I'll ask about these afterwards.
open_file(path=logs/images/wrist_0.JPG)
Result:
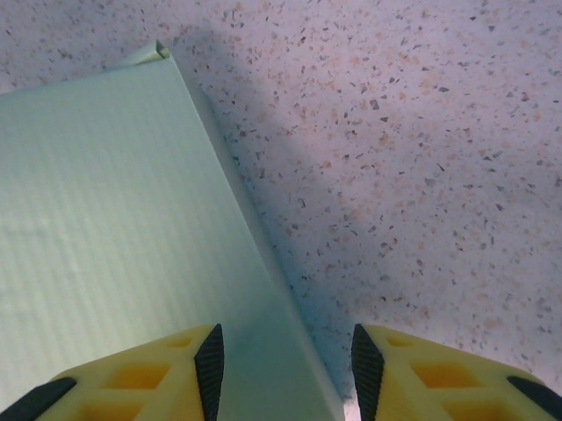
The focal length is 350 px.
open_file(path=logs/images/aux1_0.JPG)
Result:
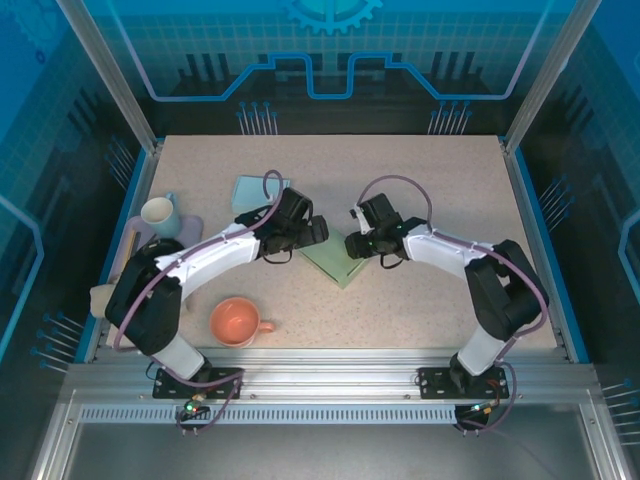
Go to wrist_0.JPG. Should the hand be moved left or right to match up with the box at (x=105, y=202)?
Left
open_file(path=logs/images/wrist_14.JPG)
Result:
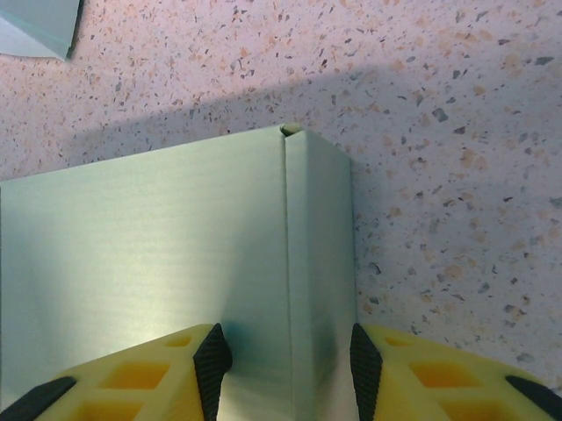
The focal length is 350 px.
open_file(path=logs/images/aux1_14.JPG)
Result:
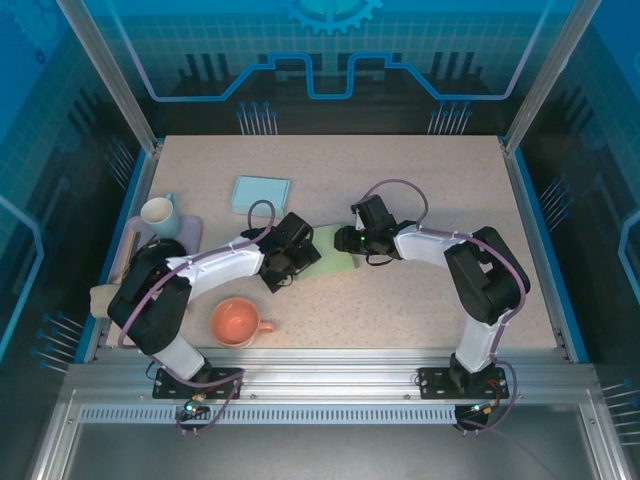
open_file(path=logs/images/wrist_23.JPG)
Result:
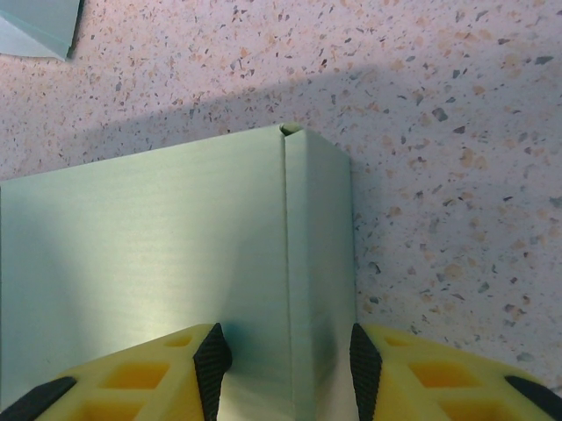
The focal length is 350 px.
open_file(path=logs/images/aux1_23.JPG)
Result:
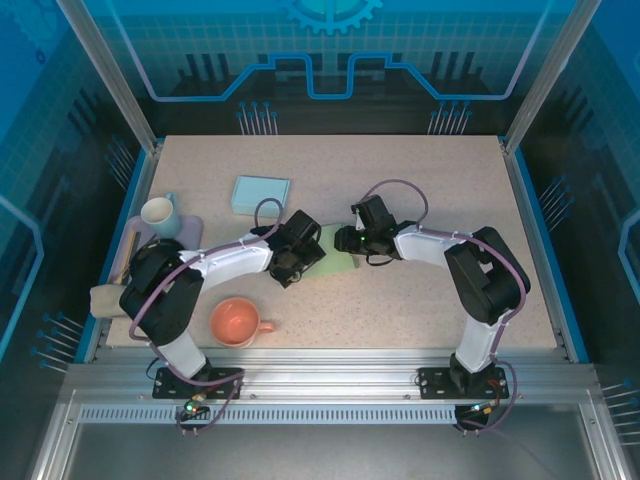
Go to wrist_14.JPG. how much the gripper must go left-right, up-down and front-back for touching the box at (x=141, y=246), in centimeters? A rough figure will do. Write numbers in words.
Five centimetres to the left / two centimetres up / two centimetres forward
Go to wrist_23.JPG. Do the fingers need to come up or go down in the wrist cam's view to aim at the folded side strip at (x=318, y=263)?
Up
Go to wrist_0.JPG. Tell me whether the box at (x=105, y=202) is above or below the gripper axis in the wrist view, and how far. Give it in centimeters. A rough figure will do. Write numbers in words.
Three centimetres up
